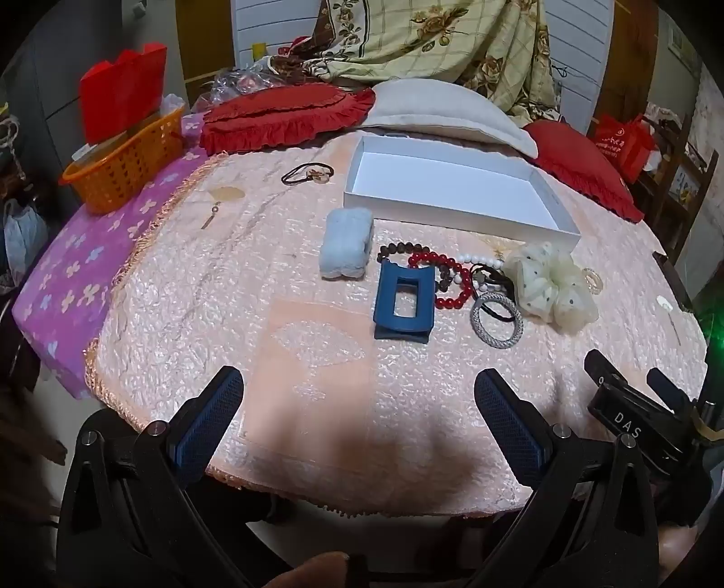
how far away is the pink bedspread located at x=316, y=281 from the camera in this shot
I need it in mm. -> ~269 millimetres
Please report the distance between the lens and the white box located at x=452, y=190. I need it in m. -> ~0.381 metres
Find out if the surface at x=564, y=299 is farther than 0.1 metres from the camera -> yes
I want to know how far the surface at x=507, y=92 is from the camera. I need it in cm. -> ~75.3 centimetres
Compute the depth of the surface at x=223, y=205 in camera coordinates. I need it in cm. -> ~35.2 centimetres
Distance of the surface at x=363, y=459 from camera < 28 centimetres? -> yes
